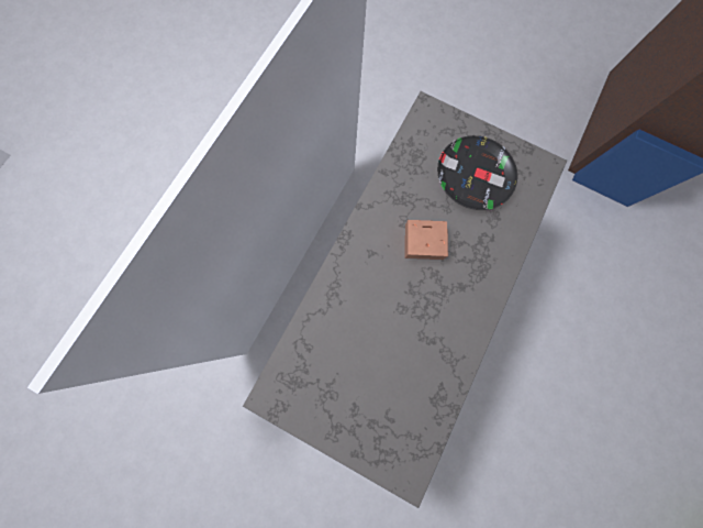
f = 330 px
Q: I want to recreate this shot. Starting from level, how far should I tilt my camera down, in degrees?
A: 78
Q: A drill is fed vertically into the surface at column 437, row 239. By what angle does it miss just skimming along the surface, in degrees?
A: 86
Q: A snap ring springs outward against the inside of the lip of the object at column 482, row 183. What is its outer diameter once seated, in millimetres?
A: 244
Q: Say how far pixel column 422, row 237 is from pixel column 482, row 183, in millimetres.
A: 288
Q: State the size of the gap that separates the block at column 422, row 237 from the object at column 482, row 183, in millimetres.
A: 80
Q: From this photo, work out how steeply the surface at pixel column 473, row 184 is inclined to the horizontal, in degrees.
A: 0
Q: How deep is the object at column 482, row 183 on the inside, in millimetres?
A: 19
